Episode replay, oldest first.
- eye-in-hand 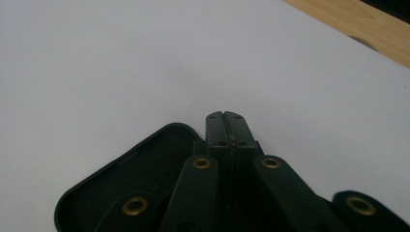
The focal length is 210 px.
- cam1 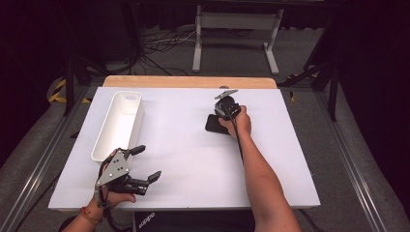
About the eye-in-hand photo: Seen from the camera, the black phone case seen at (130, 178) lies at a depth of 11 centimetres.
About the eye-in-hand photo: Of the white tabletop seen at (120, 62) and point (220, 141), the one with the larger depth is the white tabletop seen at (120, 62).
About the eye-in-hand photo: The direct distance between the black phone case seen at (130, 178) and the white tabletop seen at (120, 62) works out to 8 centimetres.
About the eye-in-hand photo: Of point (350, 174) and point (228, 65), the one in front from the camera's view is point (350, 174).
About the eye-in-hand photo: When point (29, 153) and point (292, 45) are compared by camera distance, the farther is point (292, 45).
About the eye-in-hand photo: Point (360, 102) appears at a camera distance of 15 centimetres.
